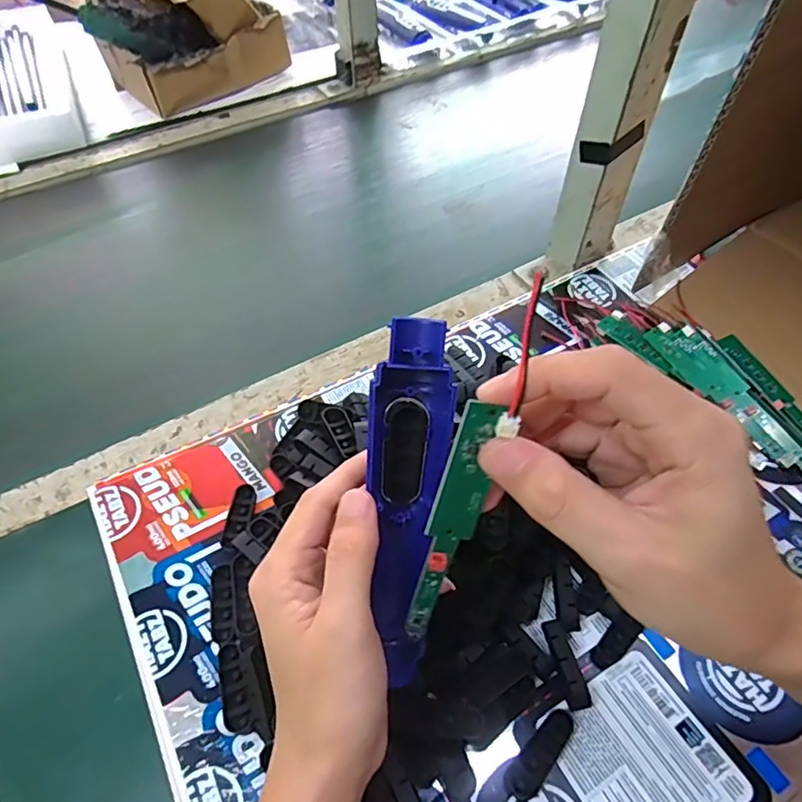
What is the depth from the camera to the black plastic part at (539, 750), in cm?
29.9
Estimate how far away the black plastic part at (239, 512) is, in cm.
38.3
